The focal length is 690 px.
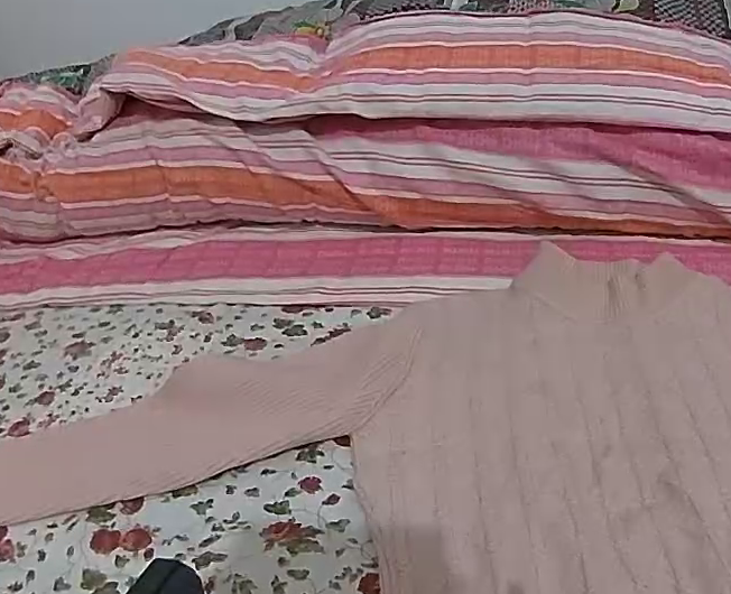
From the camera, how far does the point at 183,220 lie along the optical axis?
28.88 inches

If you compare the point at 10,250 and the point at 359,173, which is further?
the point at 10,250

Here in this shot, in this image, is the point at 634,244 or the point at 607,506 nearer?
the point at 607,506

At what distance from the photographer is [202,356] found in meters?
0.54

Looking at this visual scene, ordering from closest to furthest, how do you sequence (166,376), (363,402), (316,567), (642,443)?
(316,567)
(642,443)
(363,402)
(166,376)

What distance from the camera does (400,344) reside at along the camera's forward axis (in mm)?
532

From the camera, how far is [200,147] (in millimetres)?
682

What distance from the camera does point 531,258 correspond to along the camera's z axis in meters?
0.62

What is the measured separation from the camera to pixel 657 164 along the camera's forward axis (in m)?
0.57

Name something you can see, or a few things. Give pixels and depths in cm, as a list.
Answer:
- pink sweater (651, 545): 32.2 cm

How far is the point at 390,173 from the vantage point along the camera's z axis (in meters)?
0.64

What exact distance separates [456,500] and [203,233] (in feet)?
1.51

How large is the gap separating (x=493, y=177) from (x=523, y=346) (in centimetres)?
17.8

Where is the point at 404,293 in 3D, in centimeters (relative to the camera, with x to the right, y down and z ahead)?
(3.4, -0.3, 61.1)

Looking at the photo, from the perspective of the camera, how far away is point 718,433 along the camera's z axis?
393 millimetres

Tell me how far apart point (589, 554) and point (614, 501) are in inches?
1.66

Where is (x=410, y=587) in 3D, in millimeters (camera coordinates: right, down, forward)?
(20, 148, 330)

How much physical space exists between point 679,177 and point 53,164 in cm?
67.2
